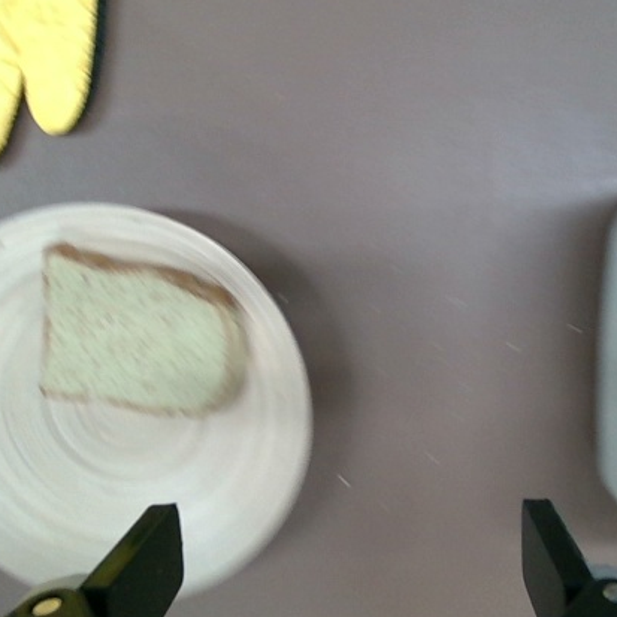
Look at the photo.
Prompt: If you had to point to where the bread @ (145, 336) is, would you point right or left of centre?
Response: left

Prompt: Moving sideways at a steady speed, the bread @ (145, 336) would exit the picture slowest by heading which way, right or left?
Response: right

